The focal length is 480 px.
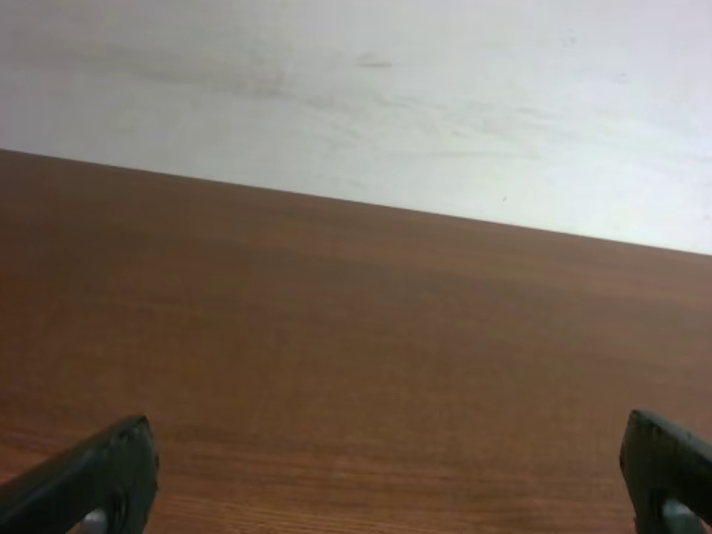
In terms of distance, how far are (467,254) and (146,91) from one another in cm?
42.2

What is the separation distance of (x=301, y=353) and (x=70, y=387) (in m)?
0.150

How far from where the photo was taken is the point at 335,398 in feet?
1.098

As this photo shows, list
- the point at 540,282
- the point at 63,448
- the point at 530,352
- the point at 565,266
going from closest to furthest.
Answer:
the point at 63,448 < the point at 530,352 < the point at 540,282 < the point at 565,266

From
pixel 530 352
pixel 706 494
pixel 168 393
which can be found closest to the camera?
pixel 706 494

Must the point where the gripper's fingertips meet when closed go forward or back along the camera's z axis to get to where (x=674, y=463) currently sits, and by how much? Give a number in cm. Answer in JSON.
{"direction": "back", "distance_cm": 2.1}

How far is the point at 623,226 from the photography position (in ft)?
1.979

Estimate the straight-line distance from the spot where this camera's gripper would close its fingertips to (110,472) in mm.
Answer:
49

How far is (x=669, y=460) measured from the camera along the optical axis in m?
0.075

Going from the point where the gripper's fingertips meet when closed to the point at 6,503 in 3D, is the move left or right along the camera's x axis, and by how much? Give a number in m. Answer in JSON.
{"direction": "left", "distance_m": 0.052}

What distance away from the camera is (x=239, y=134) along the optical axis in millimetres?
598

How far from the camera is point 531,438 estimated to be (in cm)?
31.8

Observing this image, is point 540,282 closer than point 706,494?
No

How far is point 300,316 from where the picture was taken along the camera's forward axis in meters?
0.408

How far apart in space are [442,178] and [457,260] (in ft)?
0.426

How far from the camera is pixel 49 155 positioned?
2.096 ft

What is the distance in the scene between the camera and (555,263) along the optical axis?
539 millimetres

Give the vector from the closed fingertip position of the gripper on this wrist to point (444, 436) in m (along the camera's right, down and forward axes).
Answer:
(0.052, 0.078, 0.218)

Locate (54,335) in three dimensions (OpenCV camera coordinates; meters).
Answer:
(-0.216, 0.050, 0.362)

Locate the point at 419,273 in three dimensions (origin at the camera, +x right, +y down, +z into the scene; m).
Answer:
(0.065, 0.007, 0.488)

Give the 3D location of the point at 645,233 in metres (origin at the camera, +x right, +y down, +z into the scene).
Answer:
(0.383, -0.044, 0.604)

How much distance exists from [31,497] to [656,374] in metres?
0.442

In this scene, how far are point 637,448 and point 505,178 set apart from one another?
54.1 centimetres

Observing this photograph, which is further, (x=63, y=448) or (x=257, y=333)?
(x=257, y=333)

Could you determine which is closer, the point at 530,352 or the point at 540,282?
the point at 530,352

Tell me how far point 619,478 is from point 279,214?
42.6 cm

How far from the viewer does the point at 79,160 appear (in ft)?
2.090
